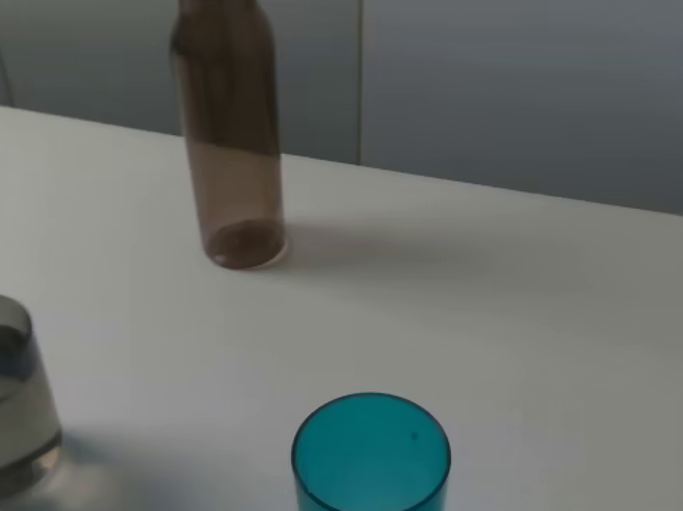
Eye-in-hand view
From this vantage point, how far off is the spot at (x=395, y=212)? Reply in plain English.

About 66.0 centimeters from the camera.

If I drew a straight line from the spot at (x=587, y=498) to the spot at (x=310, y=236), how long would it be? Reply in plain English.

They're about 26.8 centimeters apart.

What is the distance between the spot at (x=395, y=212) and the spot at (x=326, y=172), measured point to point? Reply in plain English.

roughly 7.4 centimeters

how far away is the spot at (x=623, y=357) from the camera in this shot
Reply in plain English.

About 54.1 centimeters.

